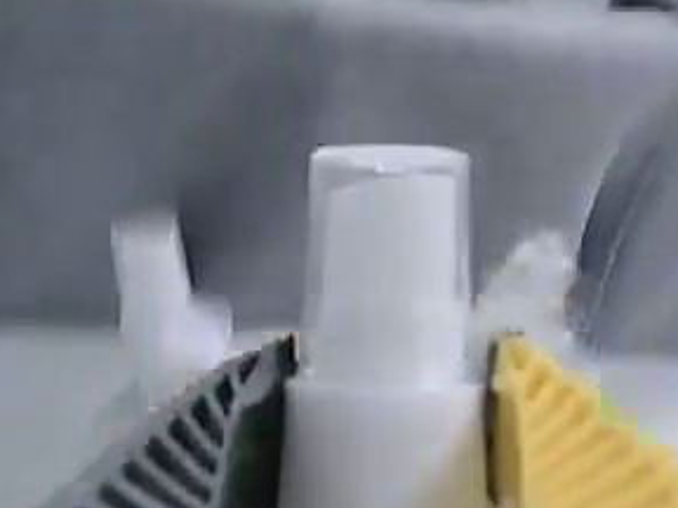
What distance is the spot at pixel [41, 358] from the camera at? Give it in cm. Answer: 53.6cm.
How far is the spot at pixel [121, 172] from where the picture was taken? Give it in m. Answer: 0.533m.
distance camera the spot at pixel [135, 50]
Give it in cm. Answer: 49.3cm.
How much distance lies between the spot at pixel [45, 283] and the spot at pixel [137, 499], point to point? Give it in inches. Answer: 19.1in.
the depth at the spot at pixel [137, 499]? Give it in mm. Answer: 97mm.
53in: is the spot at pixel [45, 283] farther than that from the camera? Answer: No.
